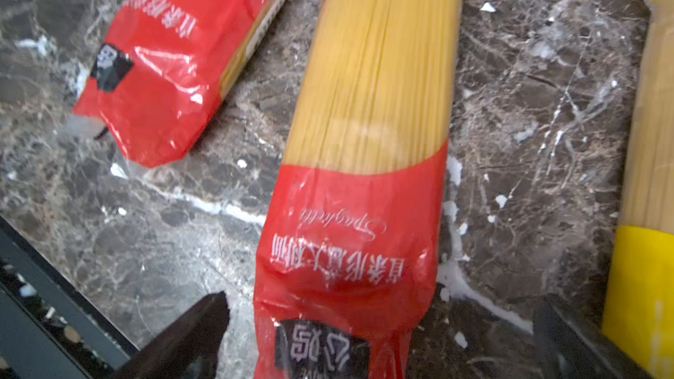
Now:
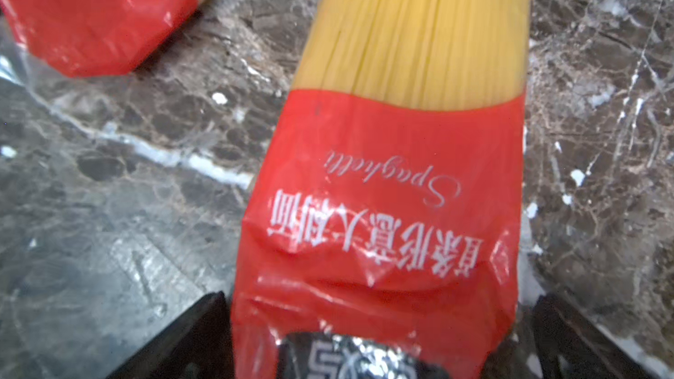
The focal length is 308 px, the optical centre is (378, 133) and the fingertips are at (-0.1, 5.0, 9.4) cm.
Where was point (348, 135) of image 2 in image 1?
[314, 196]
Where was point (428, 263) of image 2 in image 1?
[365, 276]
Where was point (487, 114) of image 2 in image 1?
[409, 172]
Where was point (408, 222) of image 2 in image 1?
[351, 251]
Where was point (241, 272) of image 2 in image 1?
[256, 285]
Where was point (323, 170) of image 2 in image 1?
[299, 221]
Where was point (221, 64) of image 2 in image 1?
[241, 138]
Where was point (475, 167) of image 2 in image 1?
[397, 211]
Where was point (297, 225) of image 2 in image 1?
[285, 256]
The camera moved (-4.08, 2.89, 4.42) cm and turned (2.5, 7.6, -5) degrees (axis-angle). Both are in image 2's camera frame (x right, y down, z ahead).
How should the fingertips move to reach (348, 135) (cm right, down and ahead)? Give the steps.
Same point in image 1: (314, 196)
Lens distortion: small
With the camera's turn undone = (314, 196) rotated by (-2.5, -7.6, 5) degrees = (263, 205)
Shift in x = 263 − 348 = -85 px
Pixels from centre = 263 − 378 = -115 px
Depth = (focal length × move right − pixels from centre × move ahead) ÷ shift = (308 × (-4.08) − (-115) × 4.42) ÷ (-85) = (-1256.64 − (-508.3)) ÷ (-85) = -748.34 ÷ (-85) = 8.8 cm
Right of the camera = (x − centre x) × depth ÷ focal length = (348 − 378) × 8.8 ÷ 308 = -0.9 cm
Down from the camera = (y − centre y) × depth ÷ focal length = (135 − 133) × 8.8 ÷ 308 = 0.1 cm
Offset = (right, down, depth) − fingertips = (-0.9, 0.1, 8.8) − (-0.1, 5.0, 9.4) = (-0.8, -4.9, -0.6) cm
Would closing now pinch that exact spot? no
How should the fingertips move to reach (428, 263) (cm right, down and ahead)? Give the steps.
Same point in image 1: (365, 276)
Lens distortion: small
With the camera's turn undone = (365, 276) rotated by (-2.5, -7.6, 5) degrees = (309, 292)
Shift in x = 309 − 428 = -119 px
Pixels from centre = 309 − 378 = -69 px
Depth = (focal length × move right − pixels from centre × move ahead) ÷ shift = (308 × (-4.08) − (-69) × 4.42) ÷ (-119) = (-1256.64 − (-304.98)) ÷ (-119) = -951.66 ÷ (-119) = 8.0 cm
Right of the camera ≈ 1.3 cm
Down from the camera ≈ 3.2 cm
Offset = (right, down, depth) − fingertips = (1.3, 3.2, 8.0) − (-0.1, 5.0, 9.4) = (1.4, -1.8, -1.4) cm
Would closing now pinch that exact spot? no
